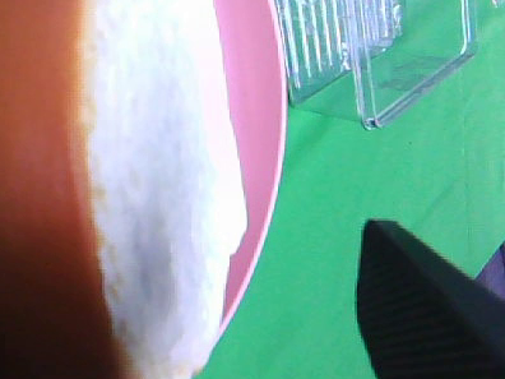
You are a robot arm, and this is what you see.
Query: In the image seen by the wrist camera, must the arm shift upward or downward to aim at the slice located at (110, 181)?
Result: The answer is up.
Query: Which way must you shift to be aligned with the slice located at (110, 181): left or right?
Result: For the slice located at (110, 181), it's left.
